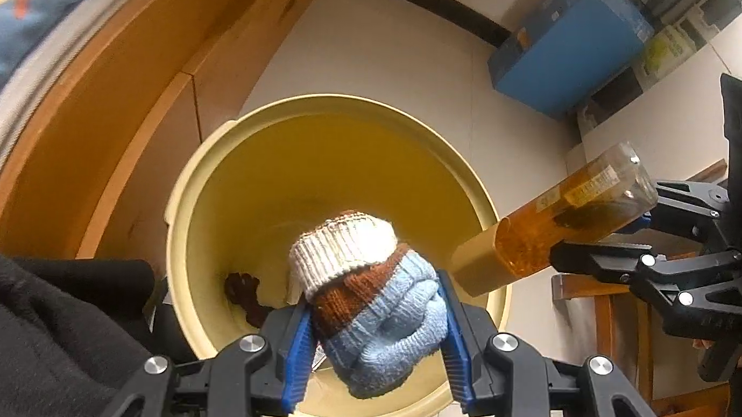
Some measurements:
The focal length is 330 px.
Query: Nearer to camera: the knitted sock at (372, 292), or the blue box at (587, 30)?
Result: the knitted sock
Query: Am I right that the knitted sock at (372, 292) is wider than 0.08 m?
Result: no
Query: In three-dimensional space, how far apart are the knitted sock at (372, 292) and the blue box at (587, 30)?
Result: approximately 0.873 m
